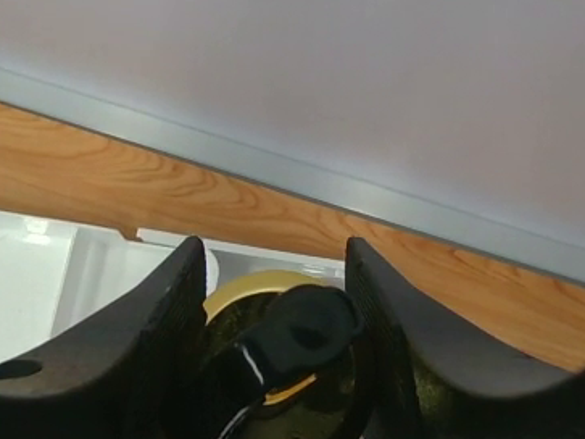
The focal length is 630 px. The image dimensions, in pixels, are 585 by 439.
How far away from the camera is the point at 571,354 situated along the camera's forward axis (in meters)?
0.383

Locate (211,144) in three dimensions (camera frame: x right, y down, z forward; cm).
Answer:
(-5.3, -5.0, 40.8)

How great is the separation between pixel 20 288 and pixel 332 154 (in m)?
0.200

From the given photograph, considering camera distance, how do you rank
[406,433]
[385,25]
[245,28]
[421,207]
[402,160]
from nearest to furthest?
[406,433] → [385,25] → [245,28] → [402,160] → [421,207]

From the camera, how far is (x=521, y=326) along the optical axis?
38.5cm

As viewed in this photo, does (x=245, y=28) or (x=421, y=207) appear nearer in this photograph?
(x=245, y=28)

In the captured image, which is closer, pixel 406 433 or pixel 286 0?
pixel 406 433

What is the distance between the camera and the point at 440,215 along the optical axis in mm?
413

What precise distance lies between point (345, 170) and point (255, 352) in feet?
1.057

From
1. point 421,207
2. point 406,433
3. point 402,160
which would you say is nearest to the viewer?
point 406,433

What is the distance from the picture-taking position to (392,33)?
0.828 ft

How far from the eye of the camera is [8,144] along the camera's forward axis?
38.2cm

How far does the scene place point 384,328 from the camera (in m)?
0.096

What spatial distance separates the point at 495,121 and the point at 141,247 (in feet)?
0.674

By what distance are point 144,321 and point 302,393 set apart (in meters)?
0.029

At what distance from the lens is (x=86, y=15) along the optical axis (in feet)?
1.017

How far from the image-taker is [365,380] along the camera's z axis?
10.6 cm

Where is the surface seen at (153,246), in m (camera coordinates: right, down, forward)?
(-0.079, 0.015, 0.356)

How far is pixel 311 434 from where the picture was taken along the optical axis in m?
0.107

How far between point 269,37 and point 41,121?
0.600ft

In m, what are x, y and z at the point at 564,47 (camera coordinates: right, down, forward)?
(0.103, -0.065, 0.232)

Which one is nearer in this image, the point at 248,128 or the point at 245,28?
the point at 245,28
